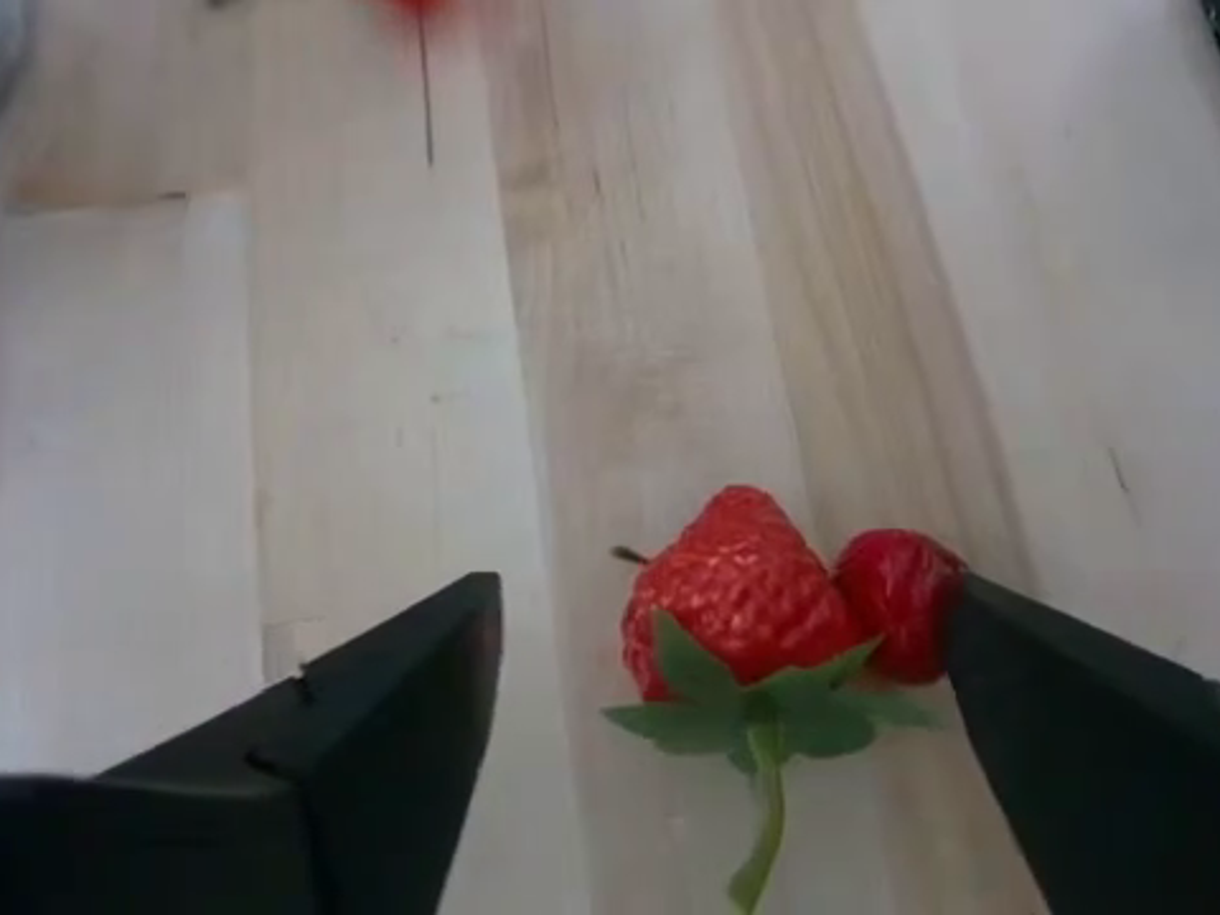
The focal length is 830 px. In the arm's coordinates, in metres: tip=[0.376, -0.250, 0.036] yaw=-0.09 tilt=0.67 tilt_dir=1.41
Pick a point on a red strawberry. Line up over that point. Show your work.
Red strawberry: pixel (901, 573)
Going straight down, the gripper lands at: (726, 608)
Offset right in the picture: about 0.025 m
Offset up in the picture: about 0.005 m
Picture right, in the arm's axes = (cos(yaw), sin(yaw)) = (cos(-0.09), sin(-0.09)) = (0.996, -0.090)
Picture up, in the arm's axes = (-sin(yaw), cos(yaw)) = (0.090, 0.996)
Move = offset right * picture right + offset up * picture up = 0.025 * (0.996, -0.090) + 0.005 * (0.090, 0.996) = (0.025, 0.003) m
Target = tip + move = (0.376, -0.250) + (0.025, 0.003) = (0.401, -0.247) m
Distance to move = sqrt(0.025^2 + 0.003^2) = 0.025 m
Lined up to begin with (within 0.02 m)? 0.025 >= 0.02, so no
